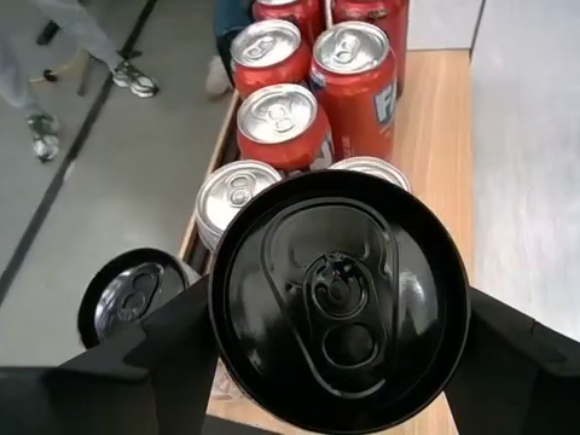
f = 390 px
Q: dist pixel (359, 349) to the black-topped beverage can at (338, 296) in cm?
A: Roughly 1.2 cm.
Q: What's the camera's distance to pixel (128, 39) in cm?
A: It's 215.8 cm away.
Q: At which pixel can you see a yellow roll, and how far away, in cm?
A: I can't answer that: there isn't a yellow roll in the photo.
